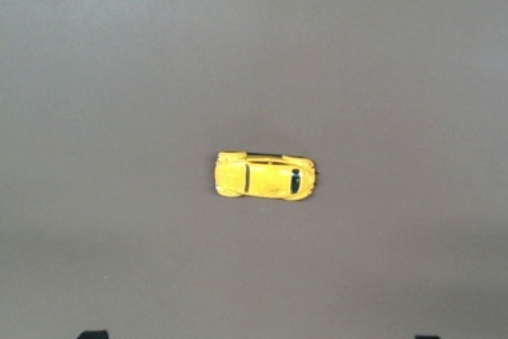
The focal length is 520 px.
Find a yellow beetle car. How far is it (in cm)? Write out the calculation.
Pixel: (241, 174)
Opposite edges: (214, 172), (314, 179)
Span in pixels = sqrt((314 - 214)^2 + (179 - 172)^2) = 100 px
True span ≈ 10.5 cm
Distance = focal length * true span / span in pixels = 520 * 10.5 / 100 = 54.6 cm
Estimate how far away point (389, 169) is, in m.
0.559
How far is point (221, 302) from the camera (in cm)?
58.8
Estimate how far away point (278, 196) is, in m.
0.536
